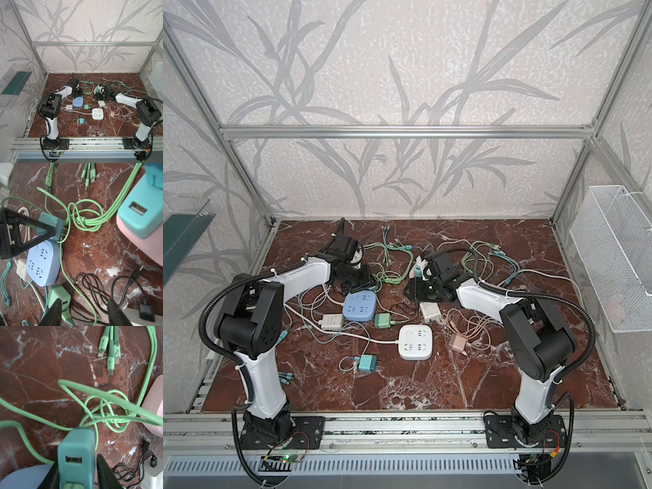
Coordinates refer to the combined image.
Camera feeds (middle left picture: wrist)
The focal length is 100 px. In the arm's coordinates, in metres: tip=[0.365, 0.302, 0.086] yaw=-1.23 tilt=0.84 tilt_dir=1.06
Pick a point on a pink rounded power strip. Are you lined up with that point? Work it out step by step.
Pink rounded power strip: at (157, 250)
Going straight down, the gripper lands at: (109, 286)
Gap right in the picture ≈ 0.064 m
Gap up in the picture ≈ 0.047 m
Picture right, in the arm's axes = (cos(yaw), sin(yaw)) = (cos(-1.23), sin(-1.23)) = (0.334, -0.942)
Picture up, in the arm's axes = (-sin(yaw), cos(yaw)) = (0.942, 0.334)
Move = gap right × picture right + gap up × picture up = 0.064 × (0.334, -0.942) + 0.047 × (0.942, 0.334) = (0.066, -0.045) m
New position = tip + move = (0.365, 0.302) + (0.066, -0.045) = (0.431, 0.257) m
Length of the move = √(0.066² + (-0.045)²) = 0.080 m
Lined up (within 0.02 m)? 0.080 ≥ 0.02, so no
